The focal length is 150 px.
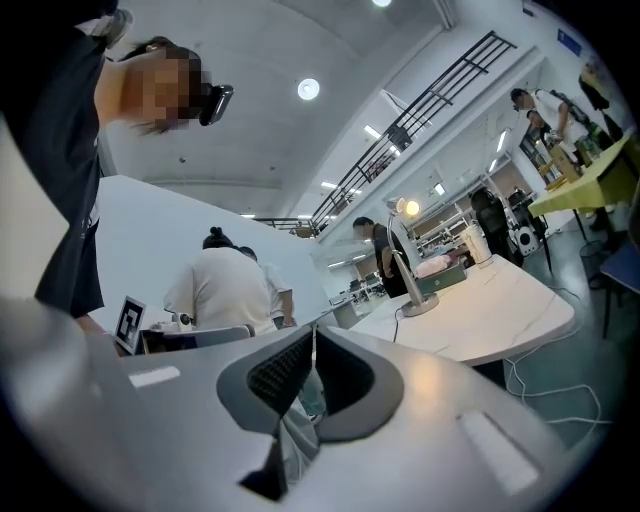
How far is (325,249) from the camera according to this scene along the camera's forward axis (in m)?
5.15

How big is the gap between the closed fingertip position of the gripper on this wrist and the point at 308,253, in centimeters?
263.8

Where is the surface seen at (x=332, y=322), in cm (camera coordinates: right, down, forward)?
(21.8, 93.5, 191.0)

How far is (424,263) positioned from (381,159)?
390.3cm

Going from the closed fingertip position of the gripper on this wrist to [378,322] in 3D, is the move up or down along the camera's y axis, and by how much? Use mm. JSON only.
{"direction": "down", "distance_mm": 255}

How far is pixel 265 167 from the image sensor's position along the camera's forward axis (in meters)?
5.28

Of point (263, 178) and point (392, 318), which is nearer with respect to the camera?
point (392, 318)

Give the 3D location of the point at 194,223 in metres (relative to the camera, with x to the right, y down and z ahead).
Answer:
(-1.722, -0.413, 1.786)

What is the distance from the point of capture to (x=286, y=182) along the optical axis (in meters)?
6.13

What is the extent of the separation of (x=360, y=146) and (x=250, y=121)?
13.534ft

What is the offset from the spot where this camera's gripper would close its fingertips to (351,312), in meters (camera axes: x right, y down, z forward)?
(0.472, 0.736, 1.780)

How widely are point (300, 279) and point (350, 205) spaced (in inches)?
97.85

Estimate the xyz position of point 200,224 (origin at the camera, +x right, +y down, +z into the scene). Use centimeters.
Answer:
(-164.8, -40.2, 183.4)

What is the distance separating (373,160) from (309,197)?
408.2cm

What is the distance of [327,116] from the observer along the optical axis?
3.69m

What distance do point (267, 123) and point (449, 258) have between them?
5585 mm

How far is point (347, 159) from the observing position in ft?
18.65

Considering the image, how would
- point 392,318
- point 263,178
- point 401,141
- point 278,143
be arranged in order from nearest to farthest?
point 392,318 < point 401,141 < point 278,143 < point 263,178

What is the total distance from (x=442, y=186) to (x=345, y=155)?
3817mm

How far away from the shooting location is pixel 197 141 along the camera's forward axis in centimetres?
330.3

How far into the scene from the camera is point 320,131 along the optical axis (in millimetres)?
4106

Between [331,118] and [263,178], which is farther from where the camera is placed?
[263,178]

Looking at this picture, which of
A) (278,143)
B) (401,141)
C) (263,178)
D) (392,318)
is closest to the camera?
(392,318)

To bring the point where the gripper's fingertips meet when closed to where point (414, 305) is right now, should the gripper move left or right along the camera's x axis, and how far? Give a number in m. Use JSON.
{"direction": "right", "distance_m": 0.380}

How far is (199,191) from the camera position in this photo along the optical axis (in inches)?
186.90

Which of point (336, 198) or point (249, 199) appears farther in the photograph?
point (249, 199)

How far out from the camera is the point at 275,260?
2.28 m
